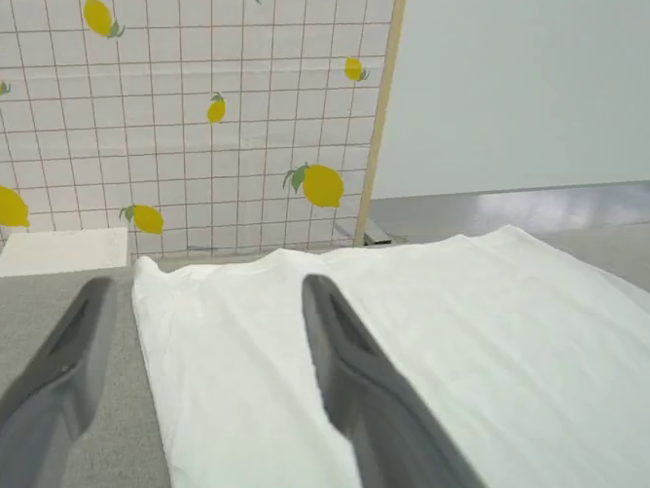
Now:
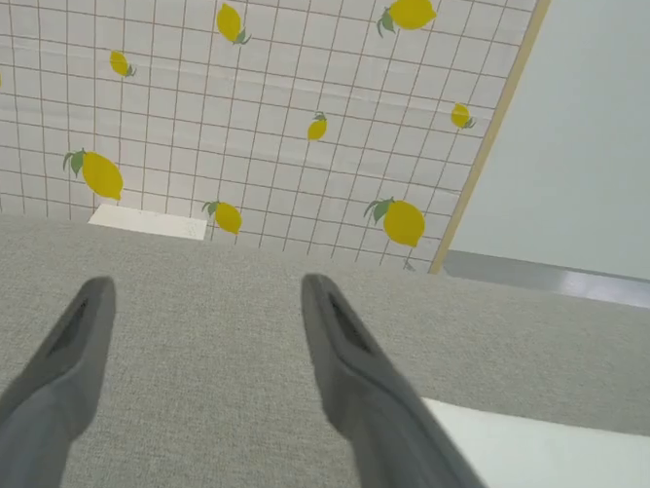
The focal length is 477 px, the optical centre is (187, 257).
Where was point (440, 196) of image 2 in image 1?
[351, 152]
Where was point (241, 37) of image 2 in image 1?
[115, 30]
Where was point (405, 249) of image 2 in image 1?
[329, 211]
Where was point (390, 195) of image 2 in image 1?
[304, 161]
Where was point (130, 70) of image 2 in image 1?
[4, 87]
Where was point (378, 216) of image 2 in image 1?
[296, 185]
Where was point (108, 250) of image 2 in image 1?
[5, 313]
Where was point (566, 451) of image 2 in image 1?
[539, 435]
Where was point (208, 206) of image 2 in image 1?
[125, 212]
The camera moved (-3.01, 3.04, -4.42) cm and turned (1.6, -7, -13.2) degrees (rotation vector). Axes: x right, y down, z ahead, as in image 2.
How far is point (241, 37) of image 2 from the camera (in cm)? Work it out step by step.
In image 1: (115, 30)
Lens distortion: small
Corrected for the turn = (115, 30) rotated by (-1.6, 7, 13.2) degrees = (225, 43)
Disparity in x = 225 - 241 = -16 px
Pixels from centre = 225 - 187 = 38 px
Depth = (focal length * move right - pixels from centre * move ahead) / disparity = (477 * (-3.01) - 38 * (-4.42)) / (-16) = (-1435.77 - (-167.96)) / (-16) = -1267.81 / (-16) = 79.2 cm
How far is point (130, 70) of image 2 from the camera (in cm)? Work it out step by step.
In image 1: (4, 87)
Lens distortion: small
Corrected for the turn = (4, 87) rotated by (-1.6, 7, 13.2) degrees = (109, 78)
Disparity in x = 109 - 130 = -21 px
Pixels from centre = 109 - 187 = -78 px
Depth = (focal length * move right - pixels from centre * move ahead) / disparity = (477 * (-3.01) - (-78) * (-4.42)) / (-21) = (-1435.77 - 344.76) / (-21) = -1780.53 / (-21) = 84.8 cm
